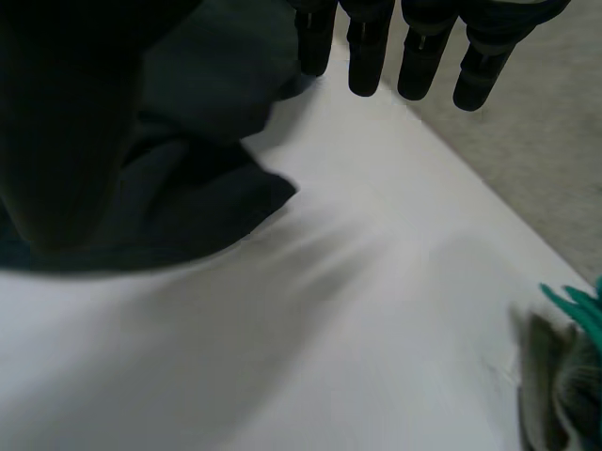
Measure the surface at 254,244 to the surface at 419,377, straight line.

14.2 centimeters

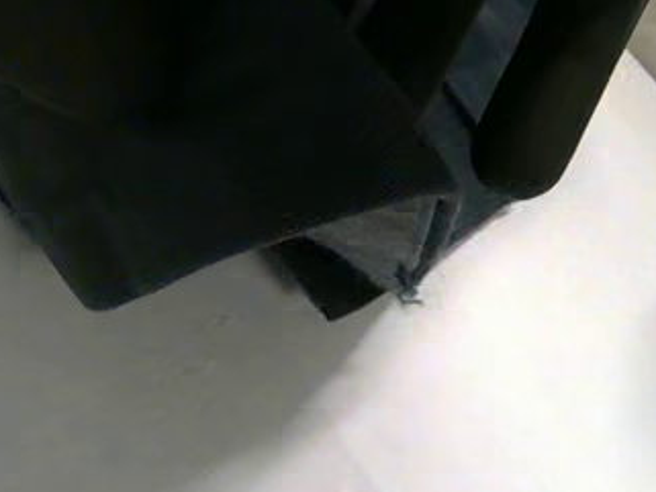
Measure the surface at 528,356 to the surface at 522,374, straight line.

1.0 centimeters

